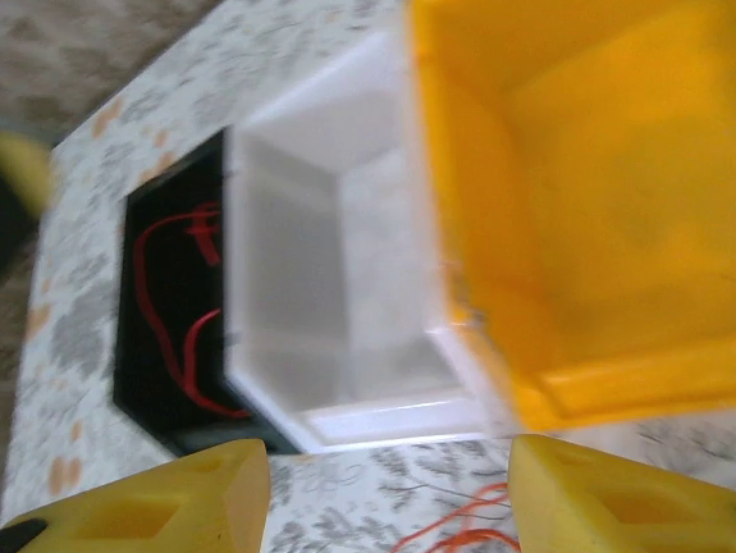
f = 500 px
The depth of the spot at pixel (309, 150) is 298 millimetres.
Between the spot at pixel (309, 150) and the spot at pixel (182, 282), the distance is 133 millimetres.
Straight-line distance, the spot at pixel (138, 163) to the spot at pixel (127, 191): 33 millimetres.
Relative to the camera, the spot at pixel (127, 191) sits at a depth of 534 millimetres.
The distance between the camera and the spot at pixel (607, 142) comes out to 219 millimetres.
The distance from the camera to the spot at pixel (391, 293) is 282 millimetres.
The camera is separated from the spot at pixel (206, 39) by 484 millimetres.
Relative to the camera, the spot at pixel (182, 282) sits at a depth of 350 millimetres.
